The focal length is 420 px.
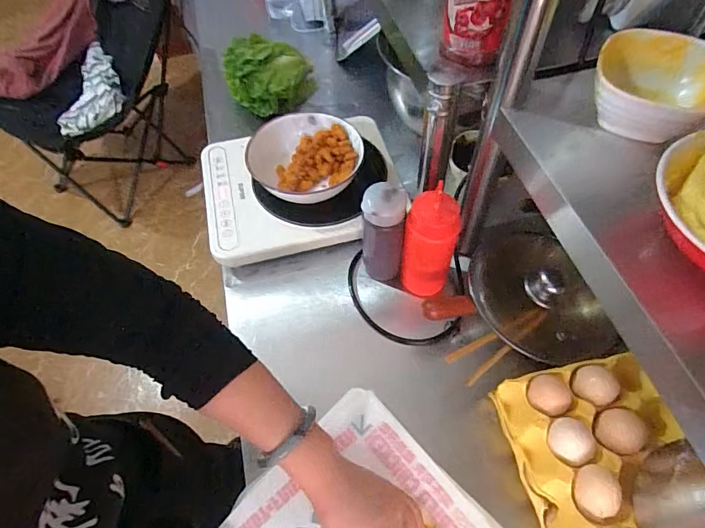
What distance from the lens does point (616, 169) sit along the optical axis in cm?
41.3

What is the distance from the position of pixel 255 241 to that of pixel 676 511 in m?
0.543

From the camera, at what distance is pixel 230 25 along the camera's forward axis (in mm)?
1286

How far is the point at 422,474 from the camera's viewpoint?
47.5 cm

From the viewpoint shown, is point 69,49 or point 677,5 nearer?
point 677,5

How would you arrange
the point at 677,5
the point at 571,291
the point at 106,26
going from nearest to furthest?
the point at 677,5, the point at 571,291, the point at 106,26

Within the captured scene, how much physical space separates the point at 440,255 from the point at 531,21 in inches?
9.89

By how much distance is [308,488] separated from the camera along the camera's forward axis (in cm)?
38.2

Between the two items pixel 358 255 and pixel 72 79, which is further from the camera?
pixel 72 79

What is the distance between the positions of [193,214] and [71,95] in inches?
24.05

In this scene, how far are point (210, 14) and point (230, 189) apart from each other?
91.1 centimetres

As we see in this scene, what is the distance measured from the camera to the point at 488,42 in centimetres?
43.4

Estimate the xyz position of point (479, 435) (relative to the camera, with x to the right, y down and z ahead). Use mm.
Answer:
(161, 217, 538)

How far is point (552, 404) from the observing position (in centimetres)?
43.4

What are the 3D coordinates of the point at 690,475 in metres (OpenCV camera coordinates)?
(0.277, 0.173, 0.348)

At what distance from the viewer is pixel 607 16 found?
1.520 ft

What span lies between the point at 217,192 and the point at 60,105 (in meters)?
1.323

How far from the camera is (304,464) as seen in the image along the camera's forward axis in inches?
14.94

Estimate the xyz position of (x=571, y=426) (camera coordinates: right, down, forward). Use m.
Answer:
(0.215, 0.160, 0.417)

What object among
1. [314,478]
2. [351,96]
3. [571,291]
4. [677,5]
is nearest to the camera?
[314,478]

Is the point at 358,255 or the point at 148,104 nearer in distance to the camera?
the point at 358,255

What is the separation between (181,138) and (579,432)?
5.668 ft

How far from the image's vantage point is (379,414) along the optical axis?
50.5 centimetres
